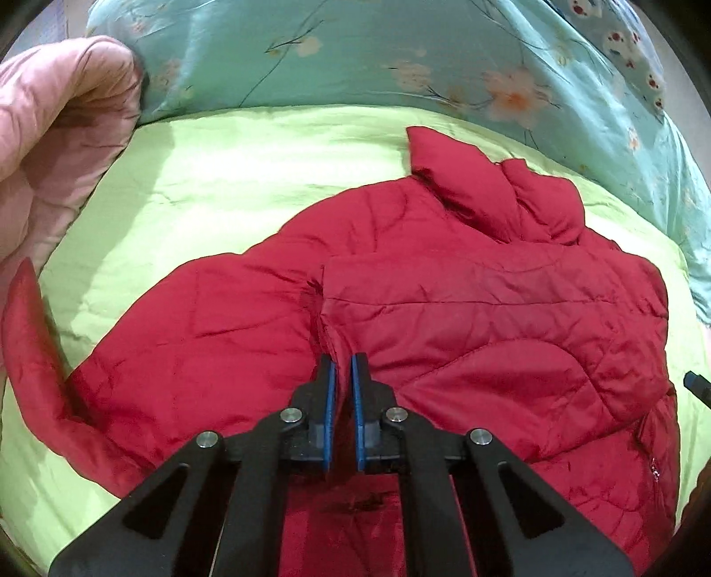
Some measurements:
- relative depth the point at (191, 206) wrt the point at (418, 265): 9.6 centimetres
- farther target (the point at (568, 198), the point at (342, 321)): the point at (568, 198)
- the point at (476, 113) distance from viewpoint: 29.8 centimetres
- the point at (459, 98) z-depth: 28.5 centimetres
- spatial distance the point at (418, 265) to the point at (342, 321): 5.7 centimetres
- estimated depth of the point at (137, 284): 20.3 centimetres
